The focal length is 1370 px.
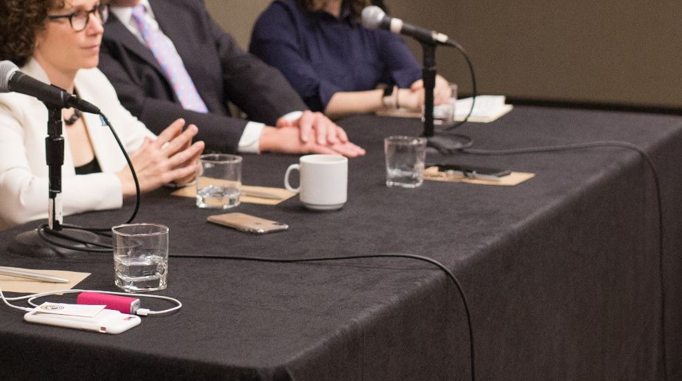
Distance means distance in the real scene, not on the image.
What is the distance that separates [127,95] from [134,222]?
3.50 feet

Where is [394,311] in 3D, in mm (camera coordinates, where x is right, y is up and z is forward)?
(73, -168, 1935)

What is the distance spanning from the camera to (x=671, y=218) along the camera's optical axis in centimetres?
335

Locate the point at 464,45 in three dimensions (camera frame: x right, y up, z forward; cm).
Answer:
(76, 90, 858)

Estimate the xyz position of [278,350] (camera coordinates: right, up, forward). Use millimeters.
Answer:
(-78, -197, 1703)

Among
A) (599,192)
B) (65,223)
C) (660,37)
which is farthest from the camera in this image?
(660,37)

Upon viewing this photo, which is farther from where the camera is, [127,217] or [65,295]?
[127,217]

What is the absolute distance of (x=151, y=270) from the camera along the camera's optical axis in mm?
1969

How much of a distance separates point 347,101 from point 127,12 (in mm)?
763

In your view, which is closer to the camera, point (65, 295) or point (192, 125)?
point (65, 295)

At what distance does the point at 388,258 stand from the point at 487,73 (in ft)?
20.8

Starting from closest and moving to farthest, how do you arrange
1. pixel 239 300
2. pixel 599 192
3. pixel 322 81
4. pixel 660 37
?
1. pixel 239 300
2. pixel 599 192
3. pixel 322 81
4. pixel 660 37

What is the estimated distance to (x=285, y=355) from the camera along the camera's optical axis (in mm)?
1681

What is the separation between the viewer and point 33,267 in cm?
212

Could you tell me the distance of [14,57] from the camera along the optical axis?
2.75 m

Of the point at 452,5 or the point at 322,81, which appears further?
the point at 452,5

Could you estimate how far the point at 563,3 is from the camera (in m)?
8.13

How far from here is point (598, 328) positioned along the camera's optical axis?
2.83m

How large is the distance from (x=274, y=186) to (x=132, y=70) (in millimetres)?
940

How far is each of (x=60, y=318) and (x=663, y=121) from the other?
7.23 feet

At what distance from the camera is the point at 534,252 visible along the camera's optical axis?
2.47 metres

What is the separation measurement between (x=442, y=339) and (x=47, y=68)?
1.09m

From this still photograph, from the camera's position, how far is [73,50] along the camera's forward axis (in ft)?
8.92
